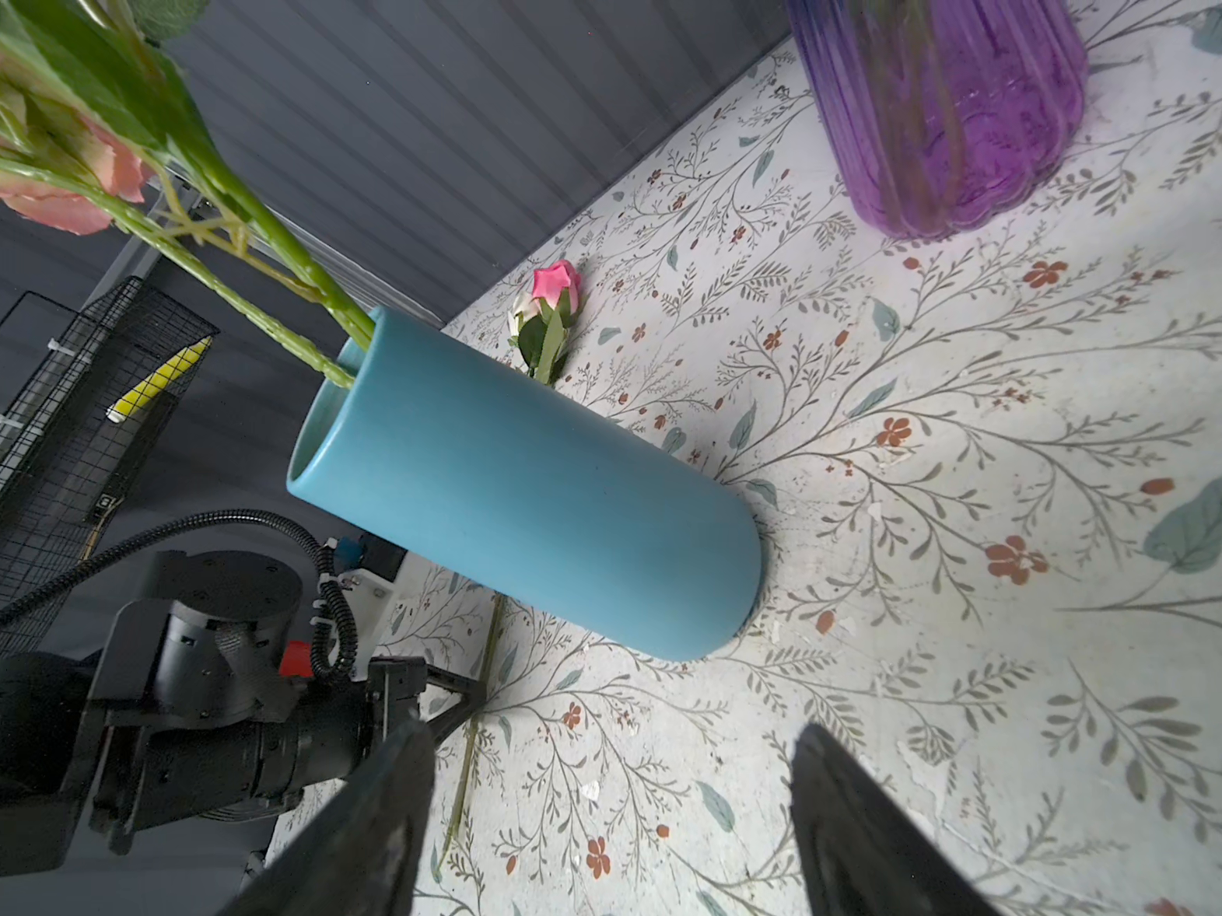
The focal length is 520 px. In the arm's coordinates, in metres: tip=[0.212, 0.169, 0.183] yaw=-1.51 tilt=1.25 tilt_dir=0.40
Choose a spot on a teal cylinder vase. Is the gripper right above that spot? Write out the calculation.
Teal cylinder vase: pixel (449, 455)
Going straight down, the gripper lands at: (934, 813)
Gap right in the image: about -0.062 m
Gap up in the image: about 0.090 m
Image right, in the arm's axes = (cos(yaw), sin(yaw)) = (cos(-1.51), sin(-1.51)) = (0.061, -0.998)
Image up, in the arm's axes = (-sin(yaw), cos(yaw)) = (0.998, 0.061)
Move = gap right * image right + gap up * image up = -0.062 * (0.061, -0.998) + 0.090 * (0.998, 0.061) = (0.086, 0.067) m
Goal = tip + move = (0.212, 0.169) + (0.086, 0.067) = (0.298, 0.236) m
Distance to move = sqrt(0.086^2 + 0.067^2) = 0.109 m
Lined up (within 0.02 m)? 0.109 >= 0.02, so no
